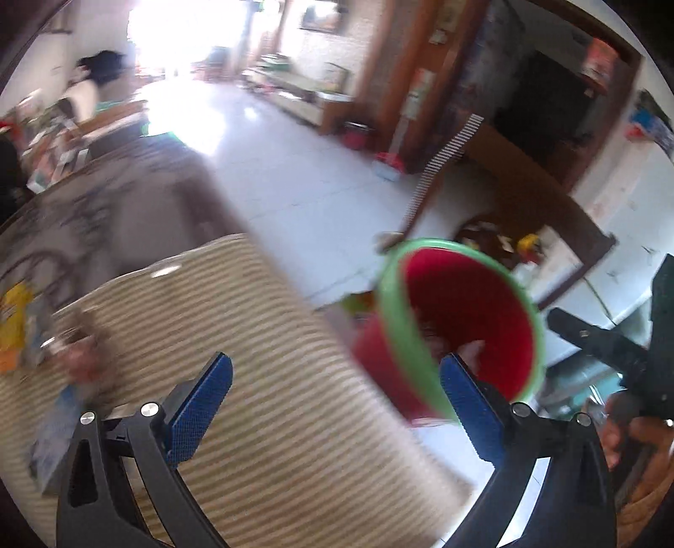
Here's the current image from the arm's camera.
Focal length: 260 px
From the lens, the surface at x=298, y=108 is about 219.8 centimeters away.
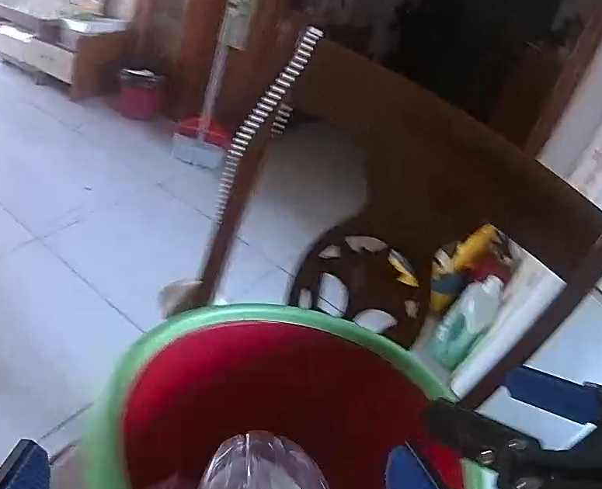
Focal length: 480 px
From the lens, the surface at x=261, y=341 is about 34.4 centimeters away.
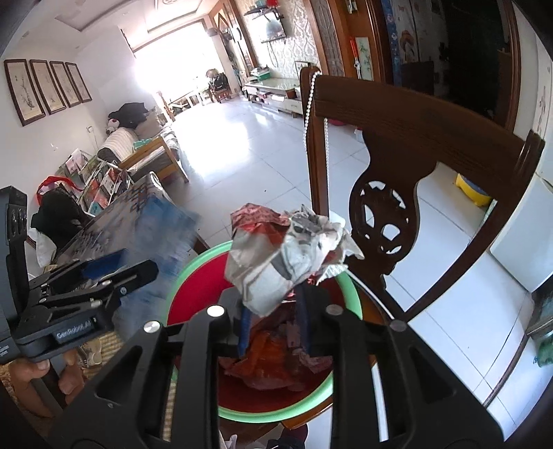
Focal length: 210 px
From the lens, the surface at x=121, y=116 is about 244.3 centimeters away.
